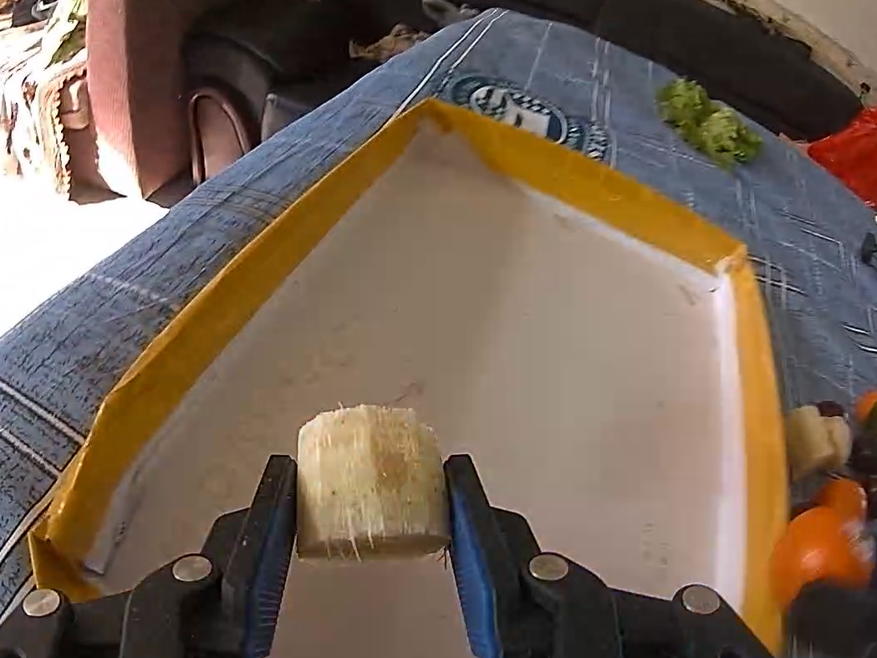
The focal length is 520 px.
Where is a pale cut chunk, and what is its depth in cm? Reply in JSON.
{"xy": [370, 465], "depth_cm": 10.3}
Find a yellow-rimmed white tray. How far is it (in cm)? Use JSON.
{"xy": [574, 333], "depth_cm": 23.8}
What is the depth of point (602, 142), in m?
0.374
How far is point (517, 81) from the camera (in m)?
0.436
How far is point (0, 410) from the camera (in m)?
0.160
